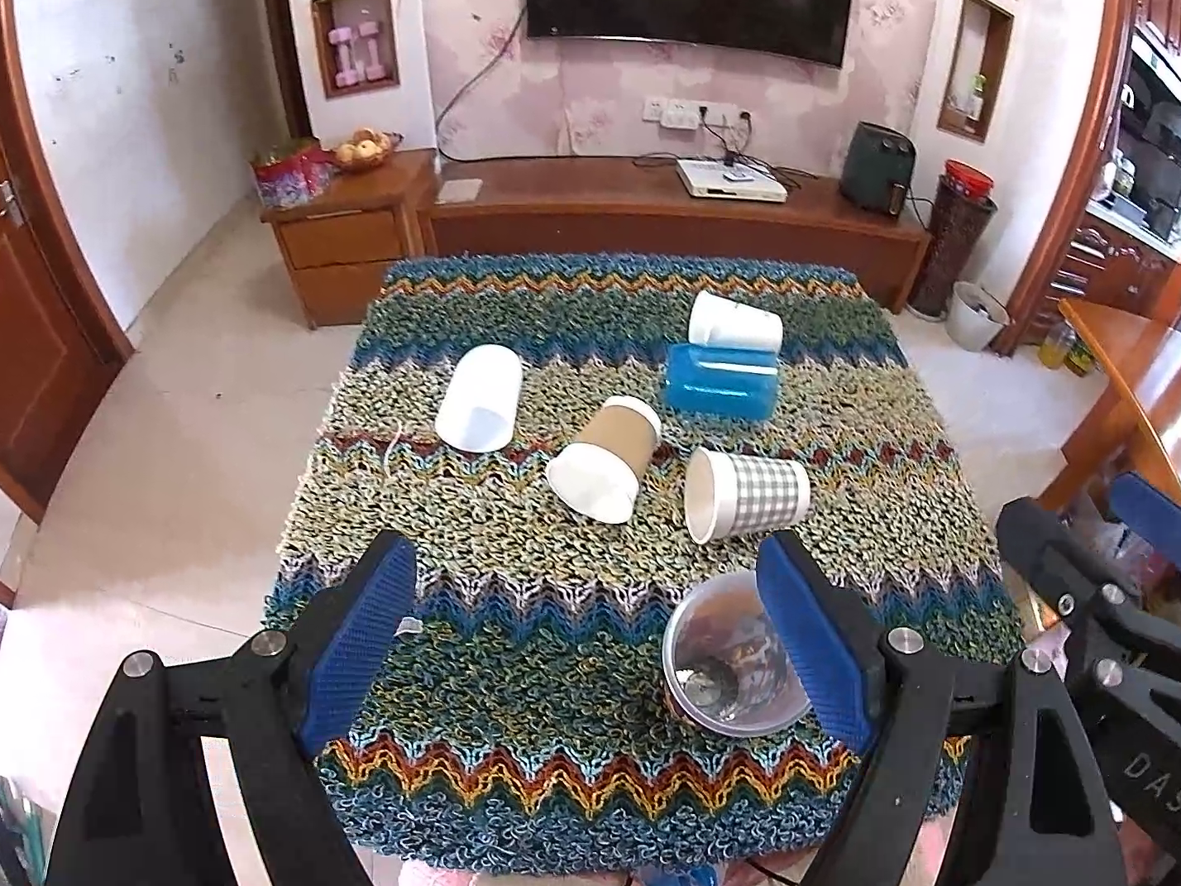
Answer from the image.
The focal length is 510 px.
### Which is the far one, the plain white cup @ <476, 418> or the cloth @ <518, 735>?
In this photo, of the plain white cup @ <476, 418> and the cloth @ <518, 735>, the more distant one is the plain white cup.

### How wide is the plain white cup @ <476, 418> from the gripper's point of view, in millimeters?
To grasp the plain white cup @ <476, 418>, the gripper must open about 64 mm.

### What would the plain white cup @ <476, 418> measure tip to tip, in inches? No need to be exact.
Along its longest axis, the plain white cup @ <476, 418> measures 4 in.

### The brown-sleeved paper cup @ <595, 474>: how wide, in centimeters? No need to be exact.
The real width of the brown-sleeved paper cup @ <595, 474> is roughly 6 cm.

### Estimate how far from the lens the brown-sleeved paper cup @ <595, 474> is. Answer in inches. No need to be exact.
In camera coordinates, the brown-sleeved paper cup @ <595, 474> has a depth of 14 in.

